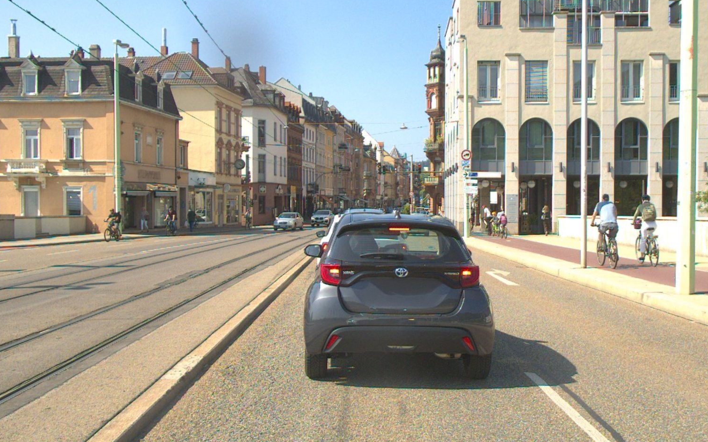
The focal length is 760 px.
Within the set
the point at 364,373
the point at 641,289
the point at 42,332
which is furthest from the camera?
the point at 641,289

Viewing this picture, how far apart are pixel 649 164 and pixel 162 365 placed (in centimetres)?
4273

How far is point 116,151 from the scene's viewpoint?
48238 mm

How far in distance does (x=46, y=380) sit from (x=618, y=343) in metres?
6.25

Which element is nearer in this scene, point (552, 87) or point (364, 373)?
point (364, 373)

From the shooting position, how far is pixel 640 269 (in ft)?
57.1

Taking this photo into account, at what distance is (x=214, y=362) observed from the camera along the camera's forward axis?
24.9 ft

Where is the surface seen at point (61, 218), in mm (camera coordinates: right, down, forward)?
(-17184, -115, 45416)

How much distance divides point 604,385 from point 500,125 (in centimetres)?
4002

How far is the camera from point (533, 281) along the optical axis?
686 inches

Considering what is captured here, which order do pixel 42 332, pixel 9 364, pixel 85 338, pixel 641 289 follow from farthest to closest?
pixel 641 289, pixel 42 332, pixel 85 338, pixel 9 364

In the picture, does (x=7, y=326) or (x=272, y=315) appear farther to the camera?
(x=272, y=315)

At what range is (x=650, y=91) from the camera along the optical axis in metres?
44.7

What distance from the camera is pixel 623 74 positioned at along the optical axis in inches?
1792

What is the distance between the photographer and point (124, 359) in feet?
24.5

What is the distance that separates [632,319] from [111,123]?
42328 millimetres

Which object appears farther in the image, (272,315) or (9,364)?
(272,315)

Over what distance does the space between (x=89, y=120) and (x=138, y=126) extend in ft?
12.5

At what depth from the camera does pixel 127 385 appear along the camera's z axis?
6.37m

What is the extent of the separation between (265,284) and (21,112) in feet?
131

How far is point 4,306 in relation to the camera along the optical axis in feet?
39.5

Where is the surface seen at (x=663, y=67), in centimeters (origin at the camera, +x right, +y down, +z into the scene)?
(1848, -877, 4471)

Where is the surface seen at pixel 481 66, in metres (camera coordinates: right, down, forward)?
(7.77, -9.00, 45.97)
